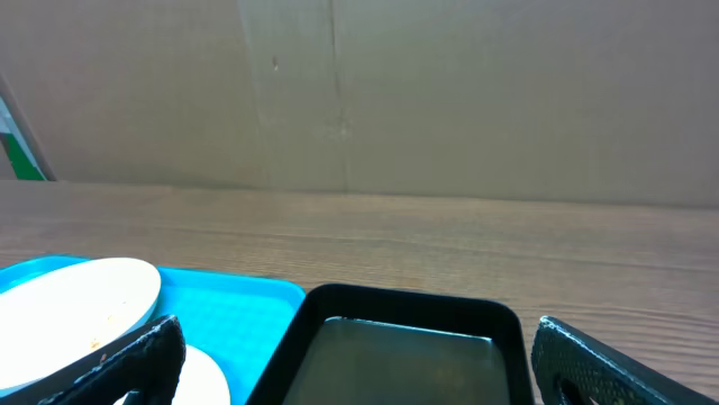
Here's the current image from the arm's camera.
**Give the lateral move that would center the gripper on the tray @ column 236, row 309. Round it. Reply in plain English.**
Roughly 13 centimeters to the left for the tray @ column 236, row 309.

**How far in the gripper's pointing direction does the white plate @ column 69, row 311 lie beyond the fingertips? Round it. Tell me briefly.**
23 centimeters.

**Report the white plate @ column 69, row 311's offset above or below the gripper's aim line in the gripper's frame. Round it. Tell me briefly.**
You'd move 20 centimeters down.

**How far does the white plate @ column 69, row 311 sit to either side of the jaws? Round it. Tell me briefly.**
About 31 centimeters to the left, I think.

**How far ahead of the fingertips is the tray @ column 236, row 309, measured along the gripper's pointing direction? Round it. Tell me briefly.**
23 centimeters in the pointing direction.

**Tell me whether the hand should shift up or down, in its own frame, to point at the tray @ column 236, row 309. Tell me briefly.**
Shift down.

